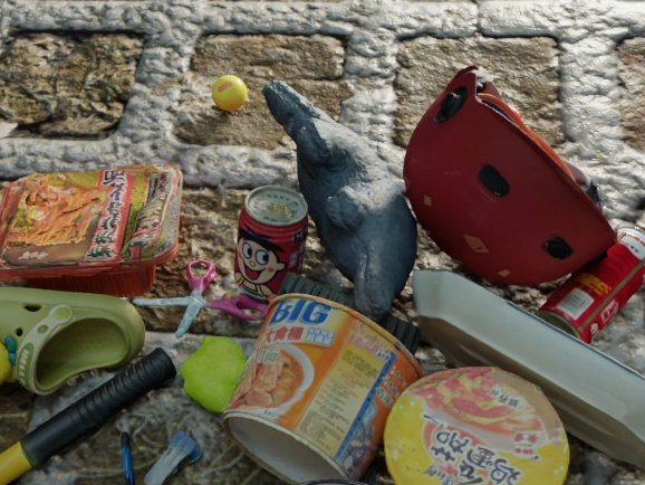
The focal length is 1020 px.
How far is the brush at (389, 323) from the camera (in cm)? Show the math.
Edges: (283, 280), (420, 342)
True size across the view: about 13.8 cm
Size in pixels = sqrt((420 - 283)^2 + (342 - 280)^2) = 150 px
Depth = focal length * true size / size in pixels = 1020 * 13.8 / 150 = 93.8 cm
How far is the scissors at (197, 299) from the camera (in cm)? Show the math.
Edges: (132, 300), (267, 306)
True size across the view: about 12.9 cm
Size in pixels = sqrt((267 - 132)^2 + (306 - 300)^2) = 135 px
Depth = focal length * true size / size in pixels = 1020 * 12.9 / 135 = 97.5 cm
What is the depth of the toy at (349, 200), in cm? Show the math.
Edges: (277, 81), (380, 321)
True size across the view: about 25.1 cm
Size in pixels = sqrt((380 - 277)^2 + (321 - 81)^2) = 261 px
Depth = focal length * true size / size in pixels = 1020 * 25.1 / 261 = 98.1 cm
